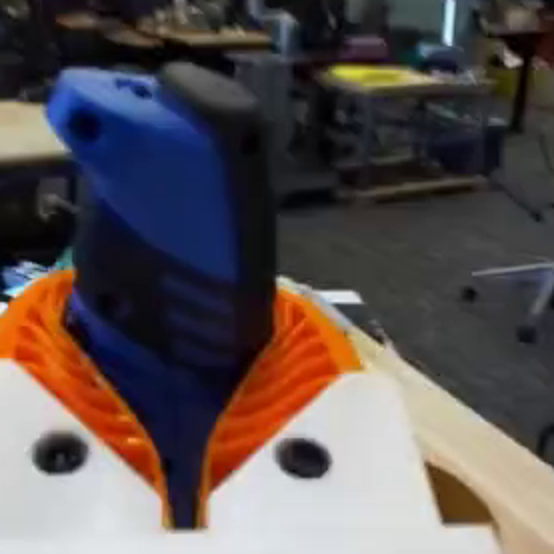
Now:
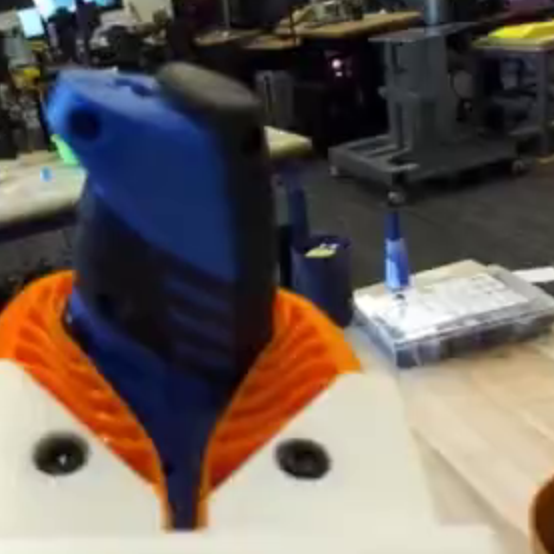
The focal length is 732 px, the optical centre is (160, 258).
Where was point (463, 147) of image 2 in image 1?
[294, 170]
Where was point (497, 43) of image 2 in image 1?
[335, 80]
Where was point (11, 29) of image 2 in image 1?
out of view
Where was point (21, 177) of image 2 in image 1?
out of view
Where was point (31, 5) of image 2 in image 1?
out of view
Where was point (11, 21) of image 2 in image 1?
out of view
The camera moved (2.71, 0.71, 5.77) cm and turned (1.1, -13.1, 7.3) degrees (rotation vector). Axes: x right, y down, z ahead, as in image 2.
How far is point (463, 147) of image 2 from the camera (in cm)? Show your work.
In image 1: (294, 170)
Lens distortion: small
Without the rotation = (294, 170) rotated by (-1.1, 13.1, -7.3) degrees = (464, 150)
Disparity in y = 150 - 147 = 3 px, too small to triangulate
Depth by eye ≈ 423.3 cm
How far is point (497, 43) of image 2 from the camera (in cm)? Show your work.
In image 1: (335, 80)
Lens distortion: small
Without the rotation = (335, 80) rotated by (-1.1, 13.1, -7.3) degrees = (498, 47)
Disparity in y = 47 - 43 = 4 px, too small to triangulate
Depth by eye ≈ 387.5 cm
